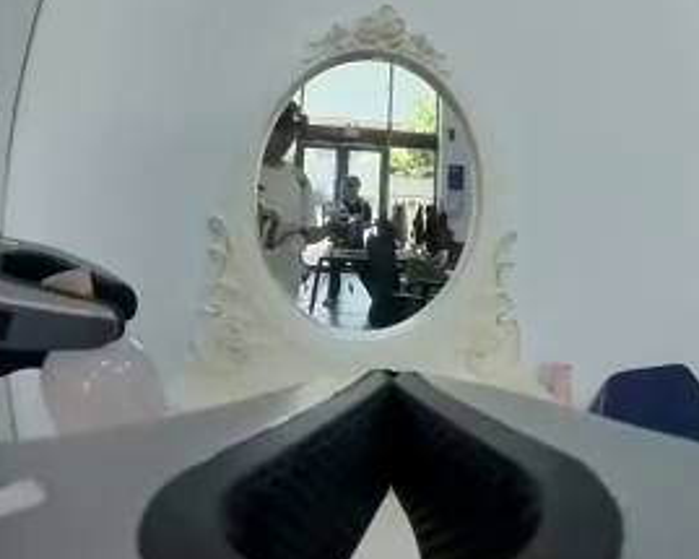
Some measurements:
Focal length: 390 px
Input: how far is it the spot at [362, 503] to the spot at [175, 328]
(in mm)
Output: 766 mm
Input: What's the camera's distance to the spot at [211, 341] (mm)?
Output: 781 mm
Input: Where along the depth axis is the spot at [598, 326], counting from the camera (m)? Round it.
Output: 0.82 m
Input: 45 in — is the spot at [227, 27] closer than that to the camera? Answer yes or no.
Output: Yes
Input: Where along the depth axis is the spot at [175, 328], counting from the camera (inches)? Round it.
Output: 31 in
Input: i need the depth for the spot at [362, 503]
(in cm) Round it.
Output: 10 cm
